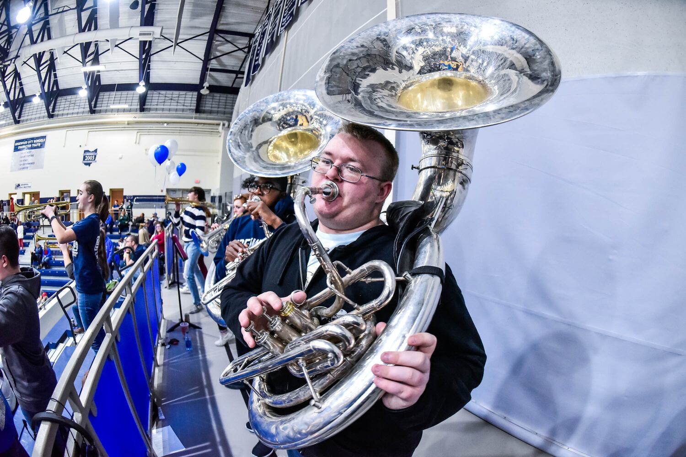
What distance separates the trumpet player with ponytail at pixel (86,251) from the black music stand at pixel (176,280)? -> roughly 166 centimetres
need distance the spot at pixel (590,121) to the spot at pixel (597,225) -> roughly 53 centimetres
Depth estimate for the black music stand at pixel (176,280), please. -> roughly 466 centimetres
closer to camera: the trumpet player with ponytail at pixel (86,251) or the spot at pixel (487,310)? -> the spot at pixel (487,310)
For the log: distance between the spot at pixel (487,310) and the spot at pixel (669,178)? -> roughly 111 centimetres
